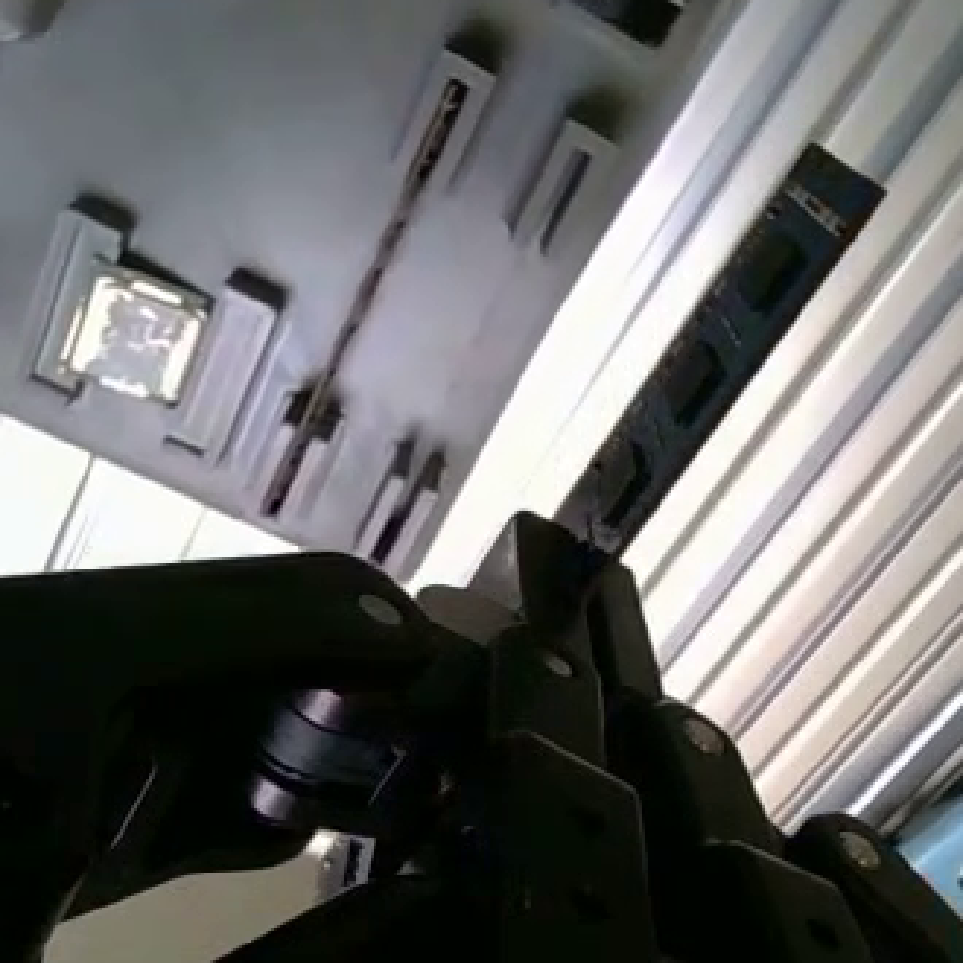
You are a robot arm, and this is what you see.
The ram at (728,334) has a depth from the camera of 138 mm.
Measured along its longest side, the ram at (728,334) is about 54 mm.
